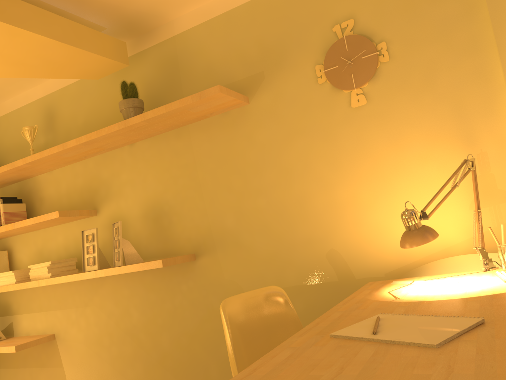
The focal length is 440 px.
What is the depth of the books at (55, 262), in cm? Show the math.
Opposite edges: (28, 268), (77, 260)
Physical span ≈ 32.9 cm
Span in pixels = √((77 - 28)² + (268 - 260)²) = 50 px
Depth = focal length × physical span / span in pixels = 440 × 32.9 / 50 = 289.5 cm
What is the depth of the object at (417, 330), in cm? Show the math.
Opposite edges: (330, 336), (484, 319)
Physical span ≈ 37.7 cm
Span in pixels = √((484 - 330)² + (336 - 319)²) = 155 px
Depth = focal length × physical span / span in pixels = 440 × 37.7 / 155 = 107.0 cm
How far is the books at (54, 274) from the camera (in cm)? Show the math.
Opposite edges: (30, 277), (78, 272)
Physical span ≈ 32.7 cm
Span in pixels = √((78 - 30)² + (277 - 272)²) = 48 px
Depth = focal length × physical span / span in pixels = 440 × 32.7 / 48 = 299.8 cm
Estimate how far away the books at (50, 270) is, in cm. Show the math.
Opposite edges: (29, 272), (76, 267)
Physical span ≈ 31.5 cm
Span in pixels = √((76 - 29)² + (272 - 267)²) = 47 px
Depth = focal length × physical span / span in pixels = 440 × 31.5 / 47 = 294.9 cm
